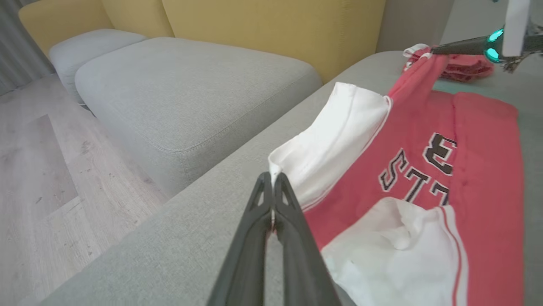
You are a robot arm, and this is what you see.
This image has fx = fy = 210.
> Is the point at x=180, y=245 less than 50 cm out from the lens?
Yes.
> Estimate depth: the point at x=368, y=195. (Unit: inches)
9.0 in.
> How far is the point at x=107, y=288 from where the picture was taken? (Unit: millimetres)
210 mm.
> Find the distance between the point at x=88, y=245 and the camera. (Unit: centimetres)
66.1 cm.
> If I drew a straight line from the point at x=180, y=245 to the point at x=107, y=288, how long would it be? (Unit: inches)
3.3 in.
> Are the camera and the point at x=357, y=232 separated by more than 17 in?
No.
